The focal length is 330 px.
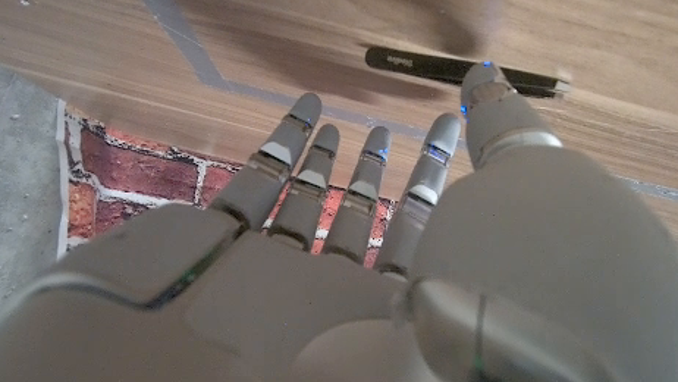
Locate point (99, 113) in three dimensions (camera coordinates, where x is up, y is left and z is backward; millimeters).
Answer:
(84, 278, -402)

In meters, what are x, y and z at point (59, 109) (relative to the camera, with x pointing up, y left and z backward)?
(0.084, 0.308, -0.386)

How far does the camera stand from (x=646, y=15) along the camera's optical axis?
98 millimetres

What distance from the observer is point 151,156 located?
19.61 inches

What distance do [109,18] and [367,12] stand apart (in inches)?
5.97

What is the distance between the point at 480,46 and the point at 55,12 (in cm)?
23.5

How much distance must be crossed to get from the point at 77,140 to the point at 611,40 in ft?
1.642

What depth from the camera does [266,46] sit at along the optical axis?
0.570ft

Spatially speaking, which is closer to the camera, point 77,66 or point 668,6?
point 668,6

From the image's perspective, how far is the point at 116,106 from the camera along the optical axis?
13.97 inches

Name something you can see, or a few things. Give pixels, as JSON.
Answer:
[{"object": "dark tweezer", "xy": [465, 66]}]

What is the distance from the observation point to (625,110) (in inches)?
5.73

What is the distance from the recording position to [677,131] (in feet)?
0.493

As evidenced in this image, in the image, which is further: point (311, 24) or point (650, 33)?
point (311, 24)

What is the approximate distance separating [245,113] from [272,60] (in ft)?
0.334

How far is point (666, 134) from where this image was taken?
0.508ft

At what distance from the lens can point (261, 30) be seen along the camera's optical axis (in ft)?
0.531

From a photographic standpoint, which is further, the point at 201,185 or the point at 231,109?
the point at 201,185
